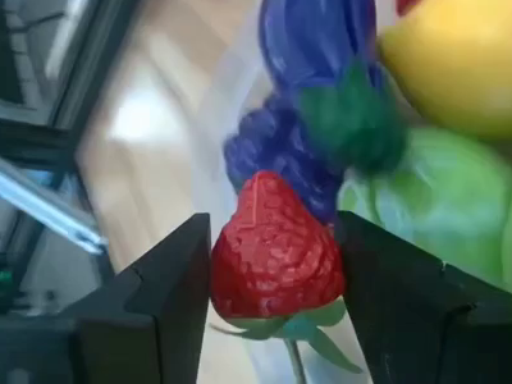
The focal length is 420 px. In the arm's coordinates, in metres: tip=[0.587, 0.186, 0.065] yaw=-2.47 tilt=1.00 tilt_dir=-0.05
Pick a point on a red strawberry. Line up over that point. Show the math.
Red strawberry: pixel (278, 277)
Where the gripper would land: (273, 227)
Gap right in the image ≈ 0.011 m
Gap up in the image ≈ -0.012 m
Image right, in the arm's axes = (cos(yaw), sin(yaw)) = (cos(-2.47), sin(-2.47)) = (-0.783, -0.622)
Image up, in the arm's axes = (-sin(yaw), cos(yaw)) = (0.622, -0.783)
Move = gap right · image right + gap up · image up = 0.011 · (-0.783, -0.622) + (-0.012) · (0.622, -0.783) = (-0.016, 0.003) m
Target = tip + move = (0.587, 0.186) + (-0.016, 0.003) = (0.571, 0.189) m
Distance to move = √((-0.016)² + 0.003²) = 0.016 m
Lined up already (within 0.02 m)? 0.016 < 0.02, so yes
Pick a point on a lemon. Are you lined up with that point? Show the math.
Lemon: pixel (494, 51)
Where the gripper would land: (273, 227)
Gap right in the image ≈ 0.049 m
Gap up in the image ≈ 0.039 m
Image right, in the arm's axes = (cos(yaw), sin(yaw)) = (cos(-2.47), sin(-2.47)) = (-0.783, -0.622)
Image up, in the arm's axes = (-sin(yaw), cos(yaw)) = (0.622, -0.783)
Move = gap right · image right + gap up · image up = 0.049 · (-0.783, -0.622) + 0.039 · (0.622, -0.783) = (-0.014, -0.061) m
Target = tip + move = (0.587, 0.186) + (-0.014, -0.061) = (0.573, 0.125) m
Distance to move = √((-0.014)² + (-0.061)²) = 0.063 m
Lined up (within 0.02 m)? 0.063 ≥ 0.02, so no
